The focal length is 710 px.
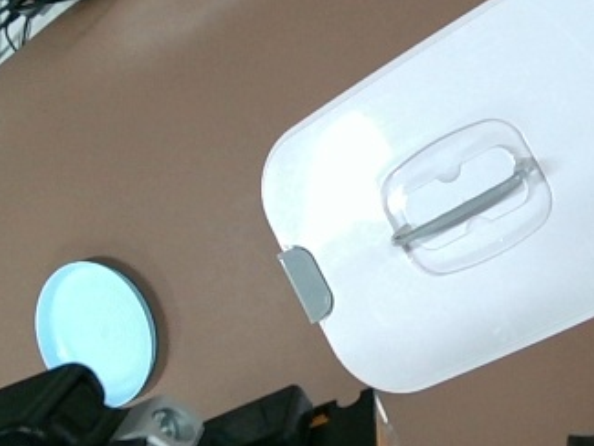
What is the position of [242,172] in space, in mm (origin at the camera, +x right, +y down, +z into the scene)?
(-59, -56, 801)

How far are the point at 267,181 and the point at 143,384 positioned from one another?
40.6cm

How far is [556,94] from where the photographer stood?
1.564ft

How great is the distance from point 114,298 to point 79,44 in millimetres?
309

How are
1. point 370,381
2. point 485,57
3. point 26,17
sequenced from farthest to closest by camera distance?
1. point 26,17
2. point 370,381
3. point 485,57

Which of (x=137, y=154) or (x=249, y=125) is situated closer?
(x=249, y=125)

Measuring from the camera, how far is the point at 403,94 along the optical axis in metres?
0.533

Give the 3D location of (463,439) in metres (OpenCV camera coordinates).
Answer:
(0.171, 0.222, 0.717)

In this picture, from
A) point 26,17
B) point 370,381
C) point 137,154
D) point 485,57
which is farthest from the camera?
point 26,17

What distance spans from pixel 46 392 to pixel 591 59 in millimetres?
416

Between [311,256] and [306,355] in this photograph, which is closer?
[311,256]

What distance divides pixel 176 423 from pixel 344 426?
3.9 centimetres

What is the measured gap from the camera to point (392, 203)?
0.551m

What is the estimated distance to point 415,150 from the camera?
535 millimetres

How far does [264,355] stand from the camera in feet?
2.700

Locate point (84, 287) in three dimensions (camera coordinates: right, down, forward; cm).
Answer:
(-25.5, 7.8, 91.7)

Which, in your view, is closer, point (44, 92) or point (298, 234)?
point (298, 234)

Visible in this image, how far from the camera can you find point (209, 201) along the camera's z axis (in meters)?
0.828

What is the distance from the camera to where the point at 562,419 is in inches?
26.08

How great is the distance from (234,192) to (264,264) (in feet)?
0.282

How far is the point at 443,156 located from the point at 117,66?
1.591 feet

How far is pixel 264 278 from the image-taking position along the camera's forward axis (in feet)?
2.650

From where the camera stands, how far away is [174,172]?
2.778 feet
